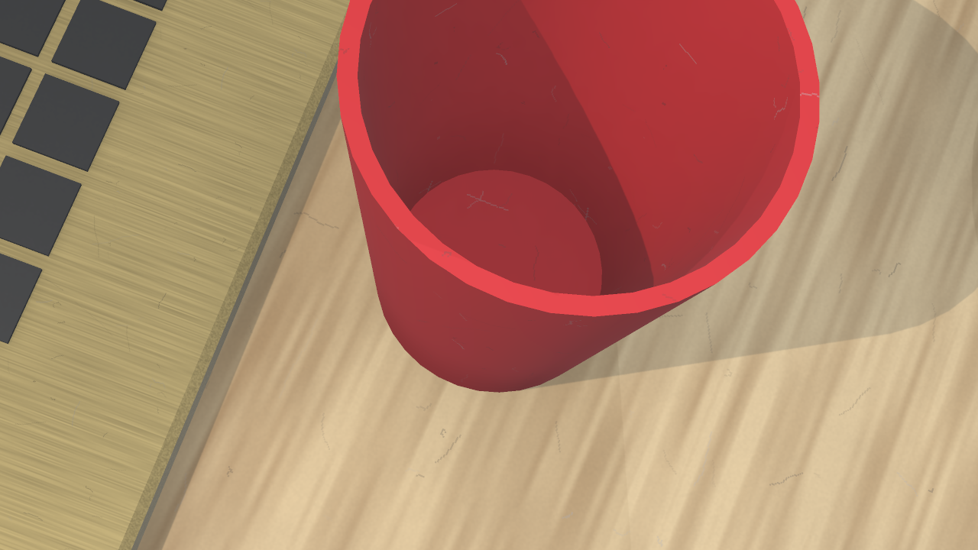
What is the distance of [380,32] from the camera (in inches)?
9.82

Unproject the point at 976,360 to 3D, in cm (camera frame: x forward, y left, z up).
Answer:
(34.8, -10.5, -1.8)

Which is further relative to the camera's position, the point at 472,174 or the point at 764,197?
the point at 472,174

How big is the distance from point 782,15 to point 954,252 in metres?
0.129

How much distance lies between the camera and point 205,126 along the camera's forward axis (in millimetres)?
330

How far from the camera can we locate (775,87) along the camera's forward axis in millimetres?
250

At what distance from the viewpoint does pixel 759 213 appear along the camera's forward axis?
0.780 ft

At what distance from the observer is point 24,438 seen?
0.309m

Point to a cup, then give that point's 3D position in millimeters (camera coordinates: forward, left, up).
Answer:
[565,166], at (333, -16, 22)

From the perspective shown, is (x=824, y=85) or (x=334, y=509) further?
(x=824, y=85)

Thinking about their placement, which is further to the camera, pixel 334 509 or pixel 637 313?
pixel 334 509

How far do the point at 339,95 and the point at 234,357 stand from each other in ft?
0.364

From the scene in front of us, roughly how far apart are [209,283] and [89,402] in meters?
0.033

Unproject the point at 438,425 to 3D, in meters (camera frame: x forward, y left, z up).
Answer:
(0.331, 0.010, -0.031)

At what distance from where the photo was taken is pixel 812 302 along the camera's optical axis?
34.7 centimetres

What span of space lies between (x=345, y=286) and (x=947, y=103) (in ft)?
0.465

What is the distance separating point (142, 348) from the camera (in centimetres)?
31.6

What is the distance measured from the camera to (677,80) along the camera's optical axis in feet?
0.922
